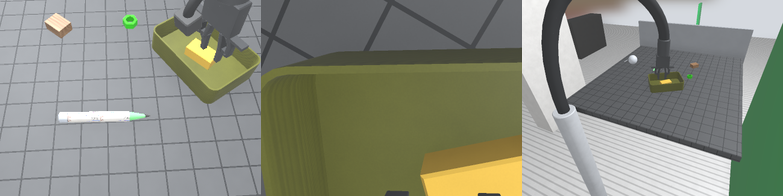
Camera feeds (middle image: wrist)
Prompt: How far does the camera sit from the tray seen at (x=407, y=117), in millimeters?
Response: 143mm.

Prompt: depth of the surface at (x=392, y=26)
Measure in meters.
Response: 0.136m.

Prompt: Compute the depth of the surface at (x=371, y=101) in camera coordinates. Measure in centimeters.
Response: 14.5cm.

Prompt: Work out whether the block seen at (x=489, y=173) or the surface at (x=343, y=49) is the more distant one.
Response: The surface at (x=343, y=49).

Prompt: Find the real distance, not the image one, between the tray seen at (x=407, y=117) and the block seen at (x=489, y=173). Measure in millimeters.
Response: 47mm.

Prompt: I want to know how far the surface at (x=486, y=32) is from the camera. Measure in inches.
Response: 5.0in.

